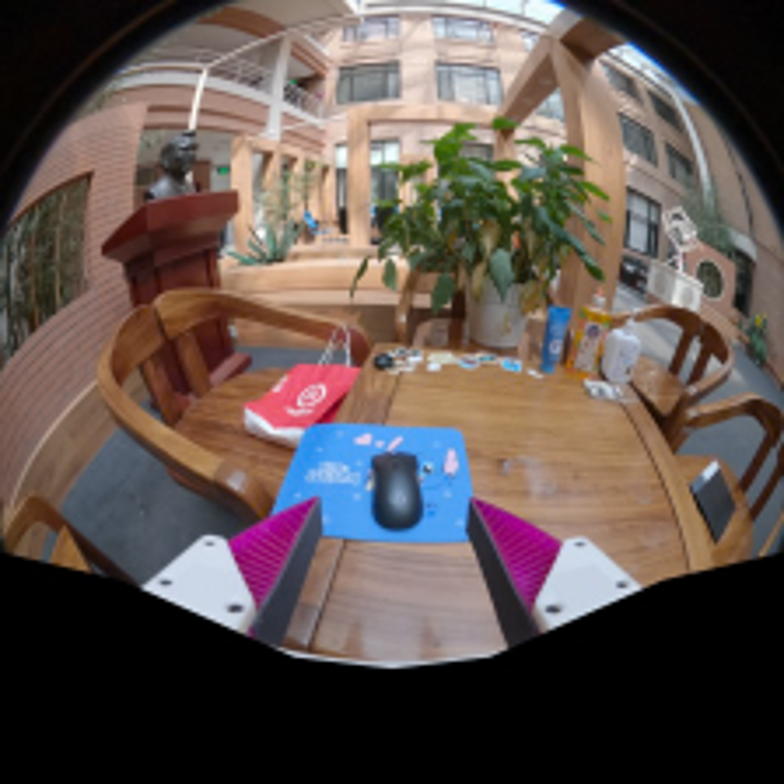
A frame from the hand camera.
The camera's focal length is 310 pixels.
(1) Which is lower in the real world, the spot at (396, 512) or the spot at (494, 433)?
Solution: The spot at (494, 433)
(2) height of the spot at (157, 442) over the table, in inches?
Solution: 0.7 inches
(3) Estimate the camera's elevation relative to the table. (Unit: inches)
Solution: 12.8 inches
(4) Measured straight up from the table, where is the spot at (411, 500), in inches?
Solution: 1.2 inches
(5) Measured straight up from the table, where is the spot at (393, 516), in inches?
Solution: 0.9 inches
